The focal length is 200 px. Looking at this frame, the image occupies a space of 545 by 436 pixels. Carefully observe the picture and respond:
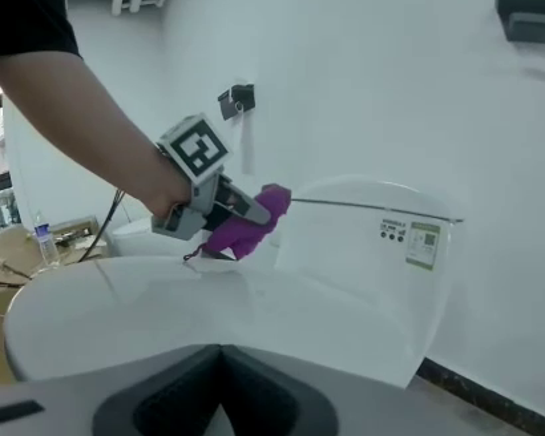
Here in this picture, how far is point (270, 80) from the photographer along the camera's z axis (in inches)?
33.07

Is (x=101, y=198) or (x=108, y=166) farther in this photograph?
(x=101, y=198)

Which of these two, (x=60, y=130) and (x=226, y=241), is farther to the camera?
(x=226, y=241)

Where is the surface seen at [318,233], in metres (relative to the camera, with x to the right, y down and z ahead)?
(0.104, 0.033, 0.465)

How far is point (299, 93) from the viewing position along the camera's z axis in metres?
0.764

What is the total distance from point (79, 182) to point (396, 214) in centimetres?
196.2

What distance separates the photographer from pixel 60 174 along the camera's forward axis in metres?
1.044

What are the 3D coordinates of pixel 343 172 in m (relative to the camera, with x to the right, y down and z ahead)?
(0.250, -0.161, 0.720)

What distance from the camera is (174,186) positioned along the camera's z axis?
0.231m

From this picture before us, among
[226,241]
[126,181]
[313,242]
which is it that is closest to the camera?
[126,181]

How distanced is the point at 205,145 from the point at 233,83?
0.859 meters

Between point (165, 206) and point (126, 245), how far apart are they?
107.9 centimetres

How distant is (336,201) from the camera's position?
44.1cm

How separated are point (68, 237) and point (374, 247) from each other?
4.536 feet

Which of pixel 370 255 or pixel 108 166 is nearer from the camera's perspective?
pixel 108 166

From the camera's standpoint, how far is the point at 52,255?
0.459 meters

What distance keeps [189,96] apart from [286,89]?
0.946 metres

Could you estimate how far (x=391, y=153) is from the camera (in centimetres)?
58.9

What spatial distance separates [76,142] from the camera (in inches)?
5.69

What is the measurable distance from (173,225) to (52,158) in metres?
1.806

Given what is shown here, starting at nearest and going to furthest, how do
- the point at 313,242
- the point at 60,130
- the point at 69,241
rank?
1. the point at 60,130
2. the point at 313,242
3. the point at 69,241

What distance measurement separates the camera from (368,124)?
2.025 ft

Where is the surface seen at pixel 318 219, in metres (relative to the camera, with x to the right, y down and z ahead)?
(0.104, 0.004, 0.468)
